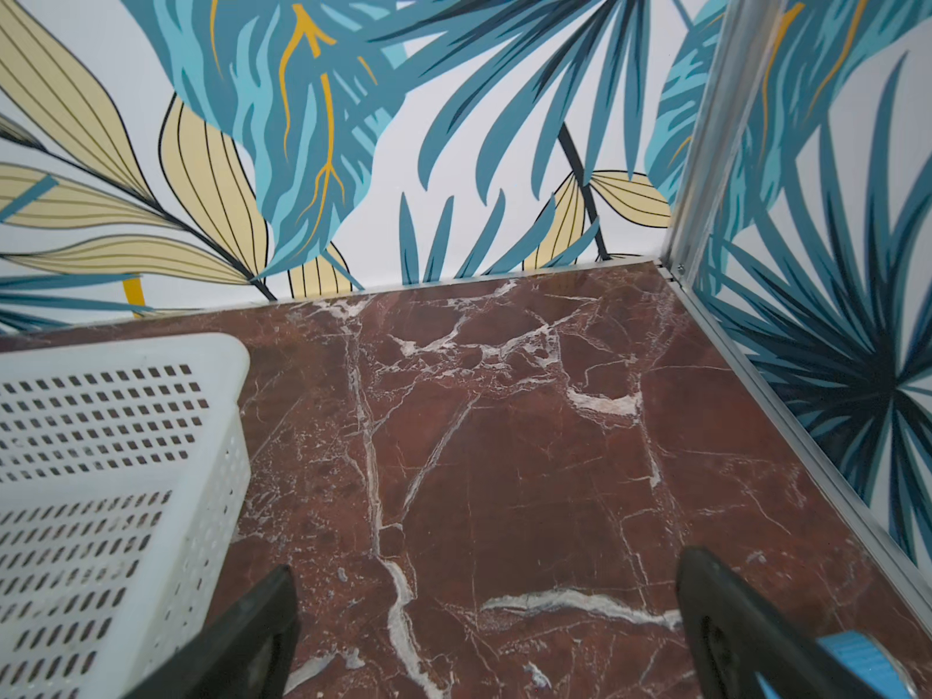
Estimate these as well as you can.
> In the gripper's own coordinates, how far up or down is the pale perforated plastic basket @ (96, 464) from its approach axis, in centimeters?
Down: 12.3 cm.
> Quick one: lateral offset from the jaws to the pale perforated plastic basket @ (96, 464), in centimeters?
Left: 30.0 cm.
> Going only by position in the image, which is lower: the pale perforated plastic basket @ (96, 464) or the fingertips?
The fingertips.
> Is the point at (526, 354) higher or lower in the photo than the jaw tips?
Higher.
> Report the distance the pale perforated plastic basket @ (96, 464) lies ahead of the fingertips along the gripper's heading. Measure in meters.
0.164 m.
